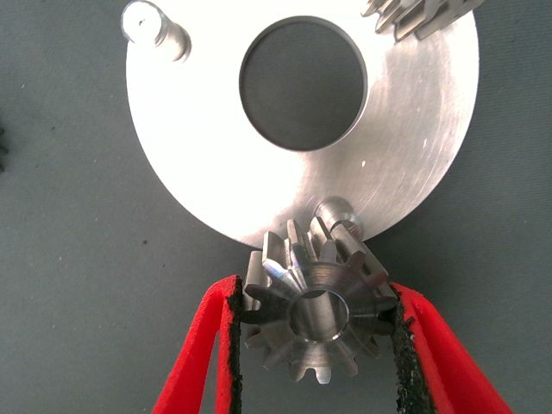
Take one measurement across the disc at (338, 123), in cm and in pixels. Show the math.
Actual size ~ 12.8 cm
Endpoints: (134, 123), (468, 123)
Size in the image = 468 - 134 = 334 px
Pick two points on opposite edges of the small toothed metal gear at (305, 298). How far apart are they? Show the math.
Actual size ~ 3.8 cm
Endpoints: (245, 293), (393, 307)
Size in the image = sqrt((393 - 245)**2 + (307 - 293)**2) = 149 px
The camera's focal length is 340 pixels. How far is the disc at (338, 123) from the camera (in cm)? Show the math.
Distance from the camera = focal length * actual size / size in the image = 340 * 12.8 / 334 = 13.0 cm
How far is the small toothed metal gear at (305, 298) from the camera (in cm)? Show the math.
Distance from the camera = focal length * actual size / size in the image = 340 * 3.8 / 149 = 8.7 cm
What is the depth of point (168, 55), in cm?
11.2
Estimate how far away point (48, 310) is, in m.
0.156
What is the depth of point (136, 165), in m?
0.140
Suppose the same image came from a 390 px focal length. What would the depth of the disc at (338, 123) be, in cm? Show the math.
Distance from the camera = focal length * actual size / size in the image = 390 * 12.8 / 334 = 14.9 cm
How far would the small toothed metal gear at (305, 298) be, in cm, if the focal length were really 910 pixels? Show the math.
Distance from the camera = focal length * actual size / size in the image = 910 * 3.8 / 149 = 23.2 cm
